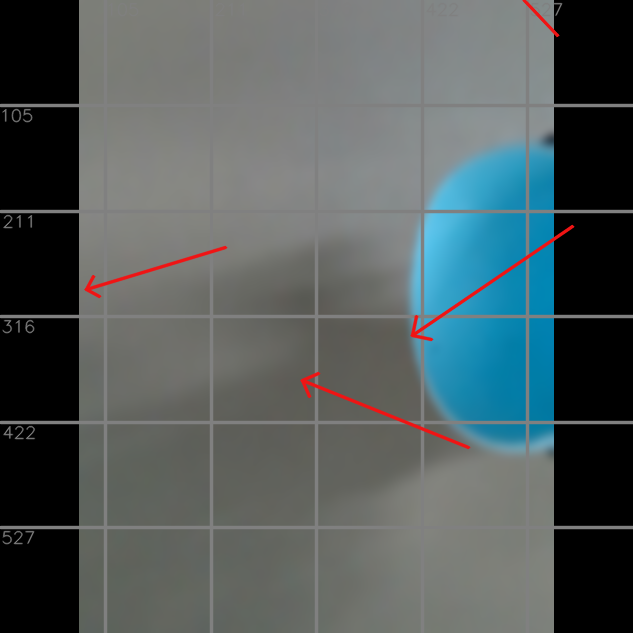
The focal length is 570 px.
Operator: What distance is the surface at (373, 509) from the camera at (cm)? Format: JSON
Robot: {"estimate_cm": 22.7}
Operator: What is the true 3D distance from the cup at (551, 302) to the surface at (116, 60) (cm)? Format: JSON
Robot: {"estimate_cm": 18.4}
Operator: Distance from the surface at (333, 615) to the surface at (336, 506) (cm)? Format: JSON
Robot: {"estimate_cm": 4.0}
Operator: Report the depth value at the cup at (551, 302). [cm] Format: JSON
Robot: {"estimate_cm": 17.0}
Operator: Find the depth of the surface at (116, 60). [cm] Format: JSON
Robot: {"estimate_cm": 21.5}
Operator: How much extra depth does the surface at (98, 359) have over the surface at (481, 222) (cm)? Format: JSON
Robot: {"estimate_cm": 6.1}
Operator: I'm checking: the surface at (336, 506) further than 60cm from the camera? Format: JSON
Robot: {"estimate": false}
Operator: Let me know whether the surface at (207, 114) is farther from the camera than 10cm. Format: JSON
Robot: {"estimate": true}
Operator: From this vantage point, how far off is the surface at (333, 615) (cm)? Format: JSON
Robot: {"estimate_cm": 22.5}
